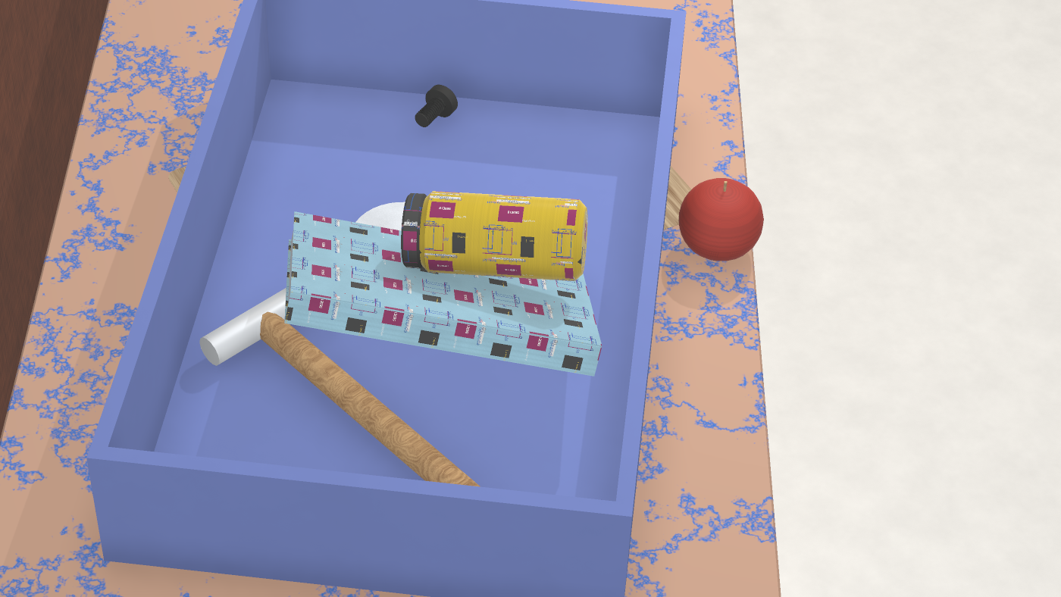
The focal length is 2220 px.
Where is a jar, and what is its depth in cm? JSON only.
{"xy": [495, 235], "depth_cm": 177.0}
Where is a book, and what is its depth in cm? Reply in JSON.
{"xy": [433, 306], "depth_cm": 175.5}
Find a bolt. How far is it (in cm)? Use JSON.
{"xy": [436, 105], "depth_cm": 206.3}
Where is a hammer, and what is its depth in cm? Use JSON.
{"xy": [331, 385], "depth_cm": 180.1}
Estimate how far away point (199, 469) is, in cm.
161.4
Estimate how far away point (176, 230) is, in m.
1.793
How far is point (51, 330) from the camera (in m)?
1.876
